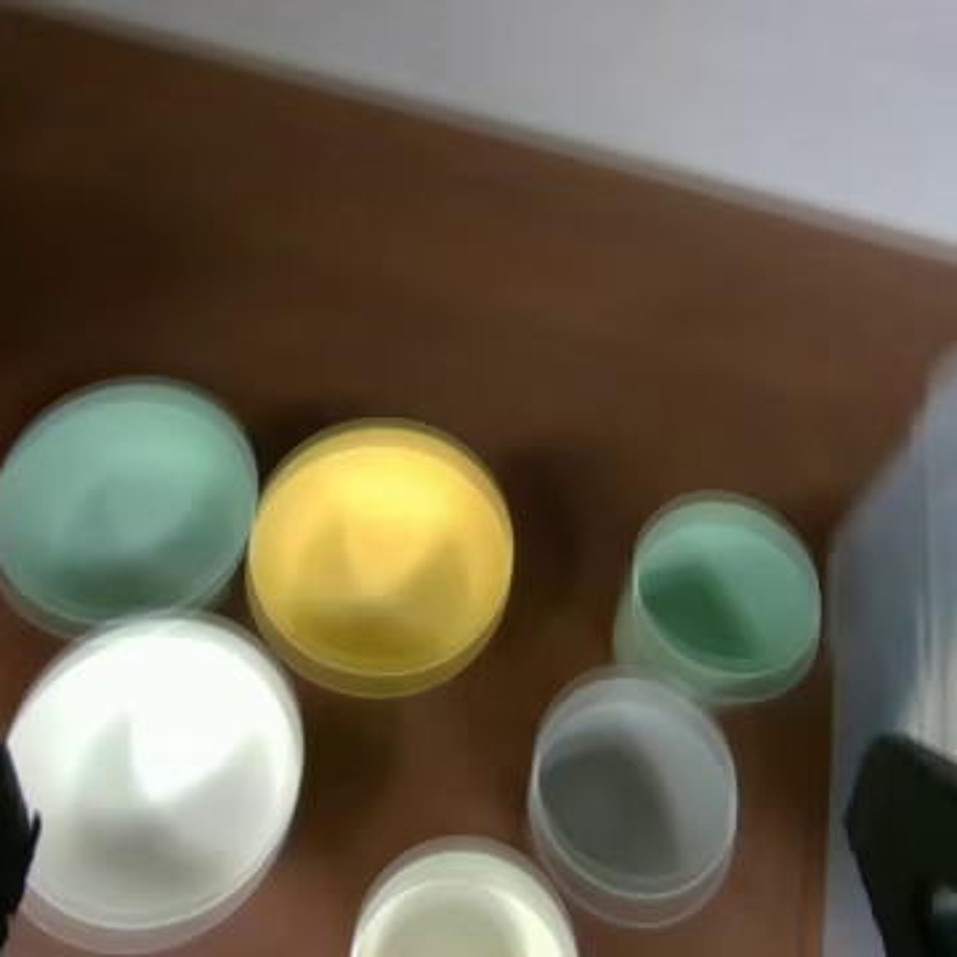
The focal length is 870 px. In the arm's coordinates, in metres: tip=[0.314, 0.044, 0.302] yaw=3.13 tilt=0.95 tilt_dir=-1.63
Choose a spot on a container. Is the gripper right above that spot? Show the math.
Container: pixel (634, 774)
Where the gripper would land: (401, 890)
Gap right in the image ≈ 0.102 m
Gap up in the image ≈ 0.050 m
Image right, in the arm's axes = (cos(yaw), sin(yaw)) = (cos(3.13), sin(3.13)) = (-1.000, 0.012)
Image up, in the arm's axes = (-sin(yaw), cos(yaw)) = (-0.012, -1.000)
Move = gap right × image right + gap up × image up = 0.102 × (-1.000, 0.012) + 0.050 × (-0.012, -1.000) = (-0.103, -0.049) m
Goal = tip + move = (0.314, 0.044) + (-0.103, -0.049) = (0.211, -0.005) m
Distance to move = √((-0.103)² + (-0.049)²) = 0.114 m
Lined up (within 0.02 m)? 0.114 ≥ 0.02, so no
